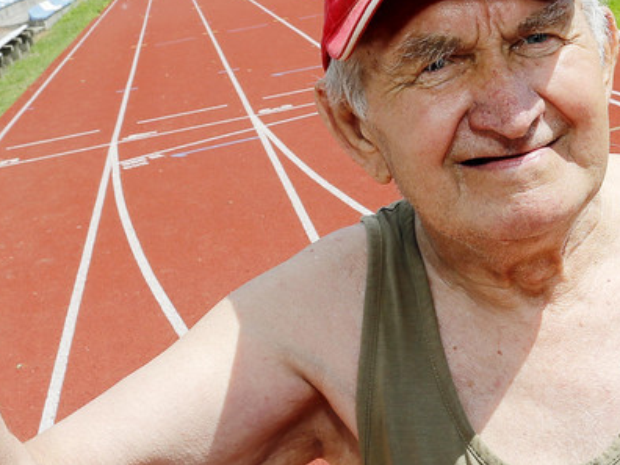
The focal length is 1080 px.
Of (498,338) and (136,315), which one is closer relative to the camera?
(498,338)

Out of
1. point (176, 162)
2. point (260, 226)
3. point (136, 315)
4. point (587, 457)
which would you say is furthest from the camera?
point (176, 162)

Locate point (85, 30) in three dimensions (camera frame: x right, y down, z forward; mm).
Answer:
(-5039, -4661, 27697)

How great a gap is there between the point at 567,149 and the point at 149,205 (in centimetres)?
893

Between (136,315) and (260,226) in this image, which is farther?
(260,226)

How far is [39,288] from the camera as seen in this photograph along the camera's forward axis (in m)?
8.20

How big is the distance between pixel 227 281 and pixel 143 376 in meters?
6.11

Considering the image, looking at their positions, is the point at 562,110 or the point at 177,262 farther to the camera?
the point at 177,262

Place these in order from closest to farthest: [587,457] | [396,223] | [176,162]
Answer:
[587,457]
[396,223]
[176,162]

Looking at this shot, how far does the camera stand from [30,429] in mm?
5827

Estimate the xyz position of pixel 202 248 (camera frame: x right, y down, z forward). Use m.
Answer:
(-0.76, 0.13, 8.43)

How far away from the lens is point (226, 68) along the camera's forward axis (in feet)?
59.1

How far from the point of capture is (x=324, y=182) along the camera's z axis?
31.6 ft

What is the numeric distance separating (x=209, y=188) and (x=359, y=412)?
29.5 ft

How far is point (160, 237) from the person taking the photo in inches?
353

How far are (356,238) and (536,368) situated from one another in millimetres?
300

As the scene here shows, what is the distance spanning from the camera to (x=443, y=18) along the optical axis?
1.28 metres

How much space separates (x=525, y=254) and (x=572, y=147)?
144mm

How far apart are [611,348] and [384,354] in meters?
0.28

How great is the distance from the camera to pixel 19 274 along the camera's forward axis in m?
8.70

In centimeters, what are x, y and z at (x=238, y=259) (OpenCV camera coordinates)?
(-47, 20, 797)

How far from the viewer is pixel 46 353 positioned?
22.6 ft

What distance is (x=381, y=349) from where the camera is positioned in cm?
133
